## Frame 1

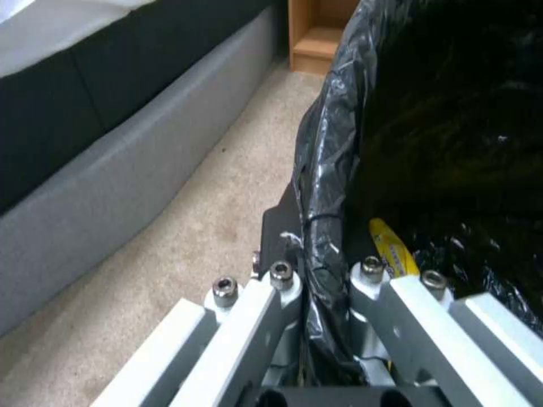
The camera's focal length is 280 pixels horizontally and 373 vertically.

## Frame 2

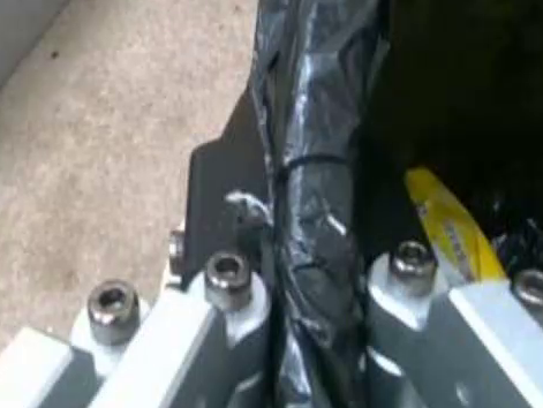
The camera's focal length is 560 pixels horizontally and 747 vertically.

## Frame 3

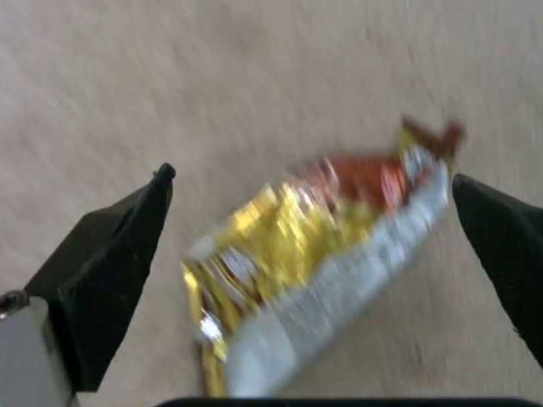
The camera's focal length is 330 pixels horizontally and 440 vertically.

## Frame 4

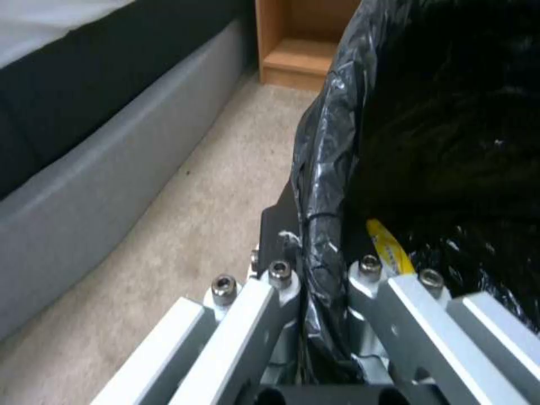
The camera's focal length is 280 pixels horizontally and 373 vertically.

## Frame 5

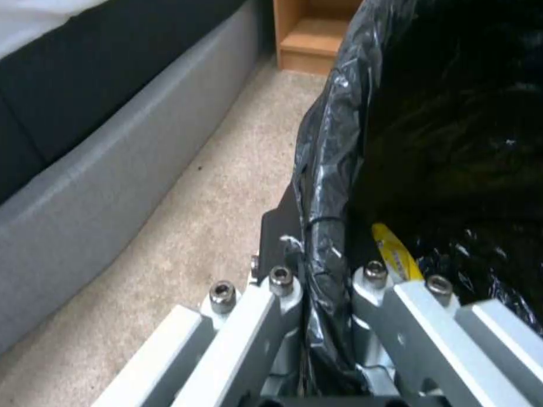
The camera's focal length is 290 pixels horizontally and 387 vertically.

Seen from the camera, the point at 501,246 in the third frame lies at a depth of 0.095 m.
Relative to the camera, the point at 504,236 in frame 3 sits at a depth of 0.093 m.
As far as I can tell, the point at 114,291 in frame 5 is 0.514 m from the camera.
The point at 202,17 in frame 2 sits 0.683 m from the camera.
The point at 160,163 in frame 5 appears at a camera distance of 0.606 m.
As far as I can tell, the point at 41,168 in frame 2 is 0.557 m from the camera.
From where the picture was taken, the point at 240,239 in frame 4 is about 0.576 m away.
